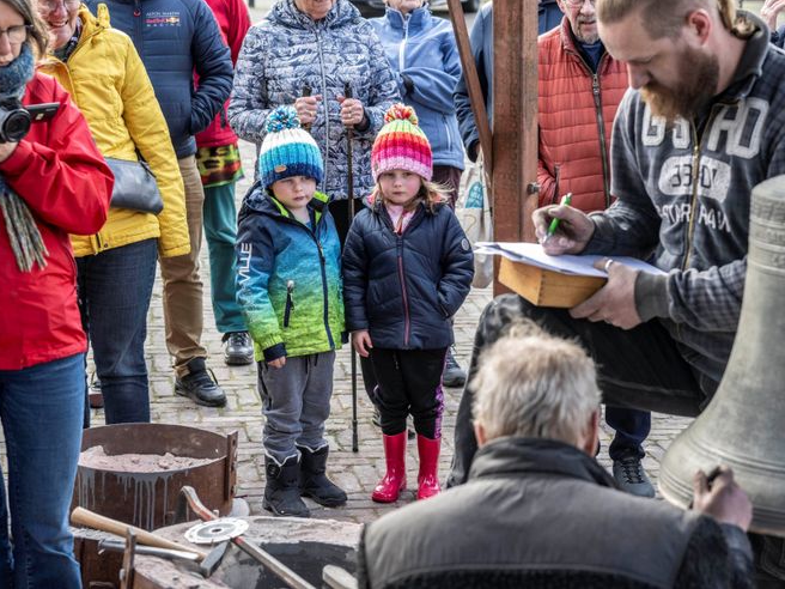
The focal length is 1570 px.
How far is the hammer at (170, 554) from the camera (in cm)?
449.2
